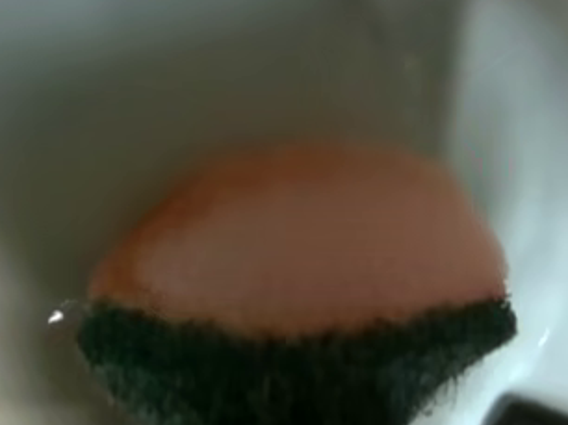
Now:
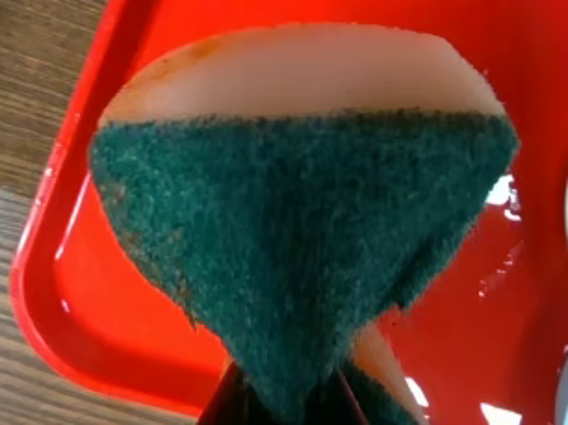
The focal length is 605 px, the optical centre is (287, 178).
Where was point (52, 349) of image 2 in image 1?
out of view
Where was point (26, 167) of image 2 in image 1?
out of view
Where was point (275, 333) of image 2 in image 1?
moved
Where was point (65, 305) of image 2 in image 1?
out of view
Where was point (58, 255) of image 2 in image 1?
out of view
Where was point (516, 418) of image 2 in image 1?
out of view
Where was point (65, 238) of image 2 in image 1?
out of view
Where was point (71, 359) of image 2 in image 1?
out of view
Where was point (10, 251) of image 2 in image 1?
out of view
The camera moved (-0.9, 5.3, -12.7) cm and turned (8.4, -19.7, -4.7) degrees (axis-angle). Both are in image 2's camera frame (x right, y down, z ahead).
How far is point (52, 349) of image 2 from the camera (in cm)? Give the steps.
Same point in image 1: out of view, so can't triangulate
Estimated depth ~ 21.2 cm
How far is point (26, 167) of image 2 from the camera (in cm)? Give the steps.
Same point in image 1: out of view, so can't triangulate
Estimated depth ~ 20.2 cm
